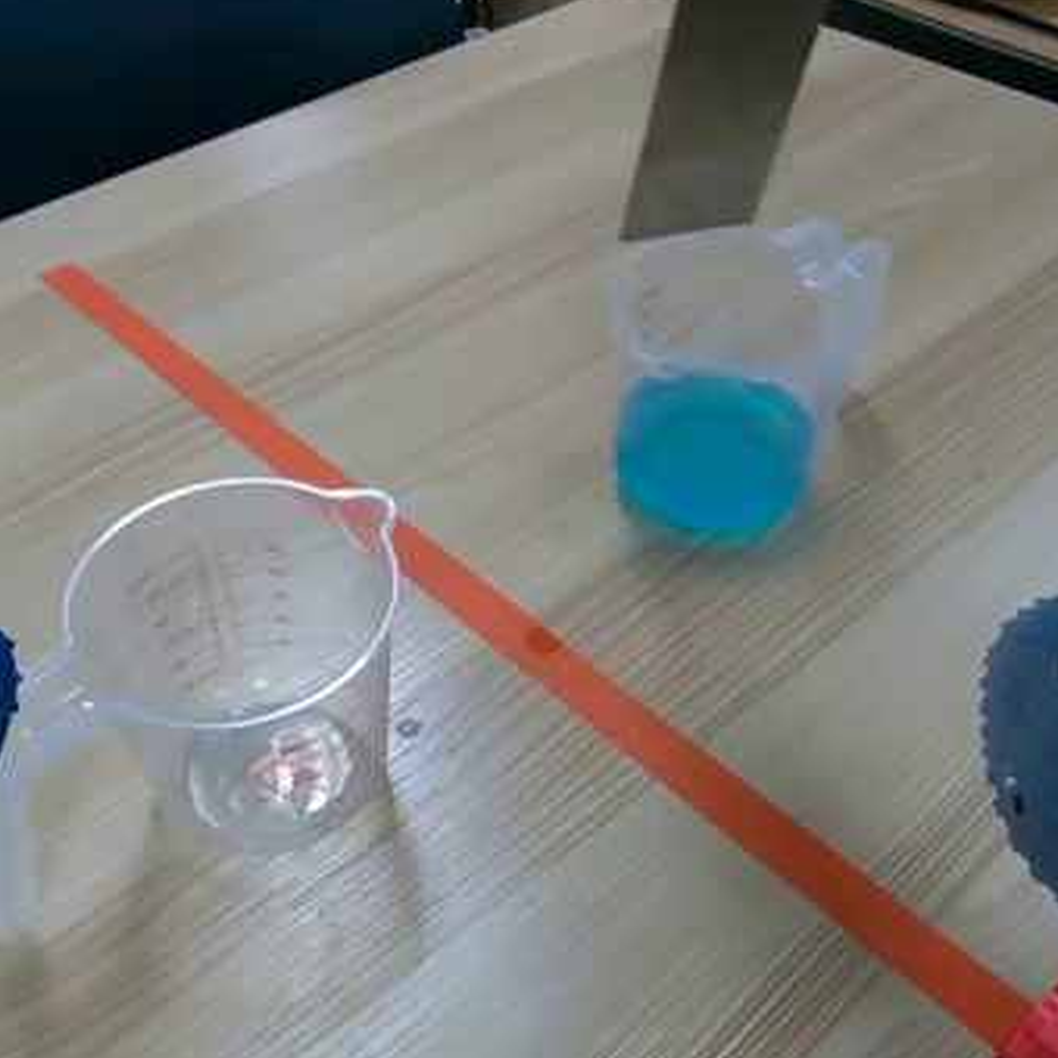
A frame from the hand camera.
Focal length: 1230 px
Determine the physical width of the blue liquid located at <716, 450>.
72 millimeters.

depth from camera for the cup located at <229, 610>
393 millimeters.

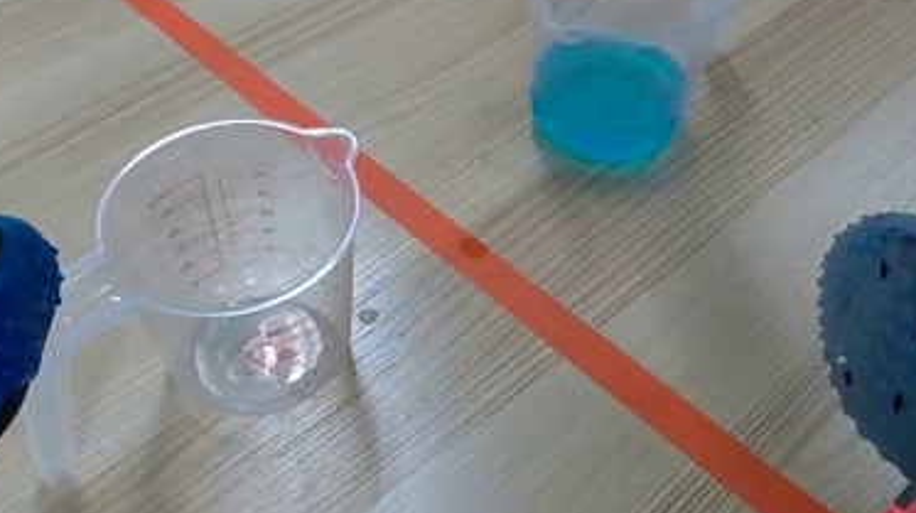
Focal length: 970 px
depth from camera for the blue liquid located at <610, 99>
443 millimeters.

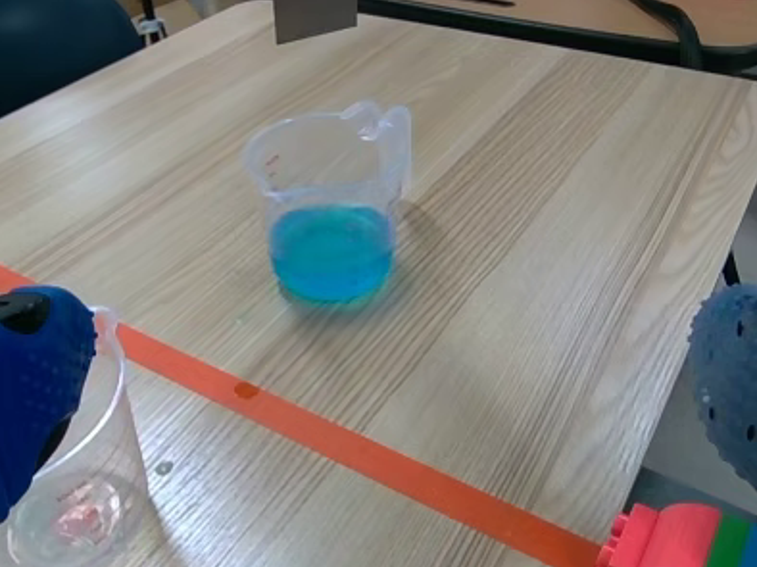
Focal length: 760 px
depth from camera for the blue liquid located at <333, 252>
429 millimeters.

